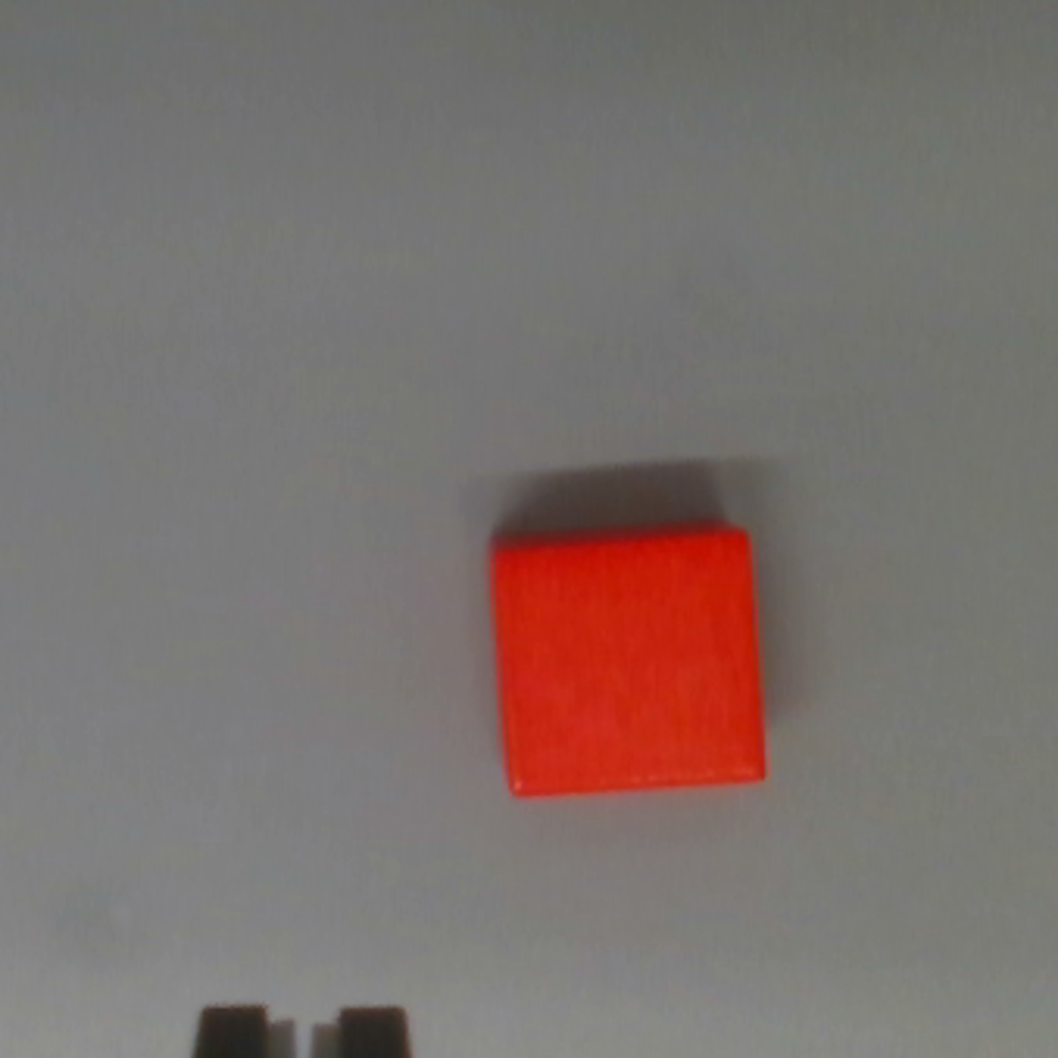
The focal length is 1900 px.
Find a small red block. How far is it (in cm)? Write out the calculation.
Pixel: (625, 631)
Opposite edges: (501, 670), (756, 652)
Span in pixels = sqrt((756 - 501)**2 + (670 - 652)**2) = 256 px
Real span ~ 4.4 cm
Distance from the camera = focal length * real span / span in pixels = 1900 * 4.4 / 256 = 32.7 cm
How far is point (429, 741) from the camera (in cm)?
35.4
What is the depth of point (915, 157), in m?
0.344
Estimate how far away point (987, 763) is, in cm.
35.0
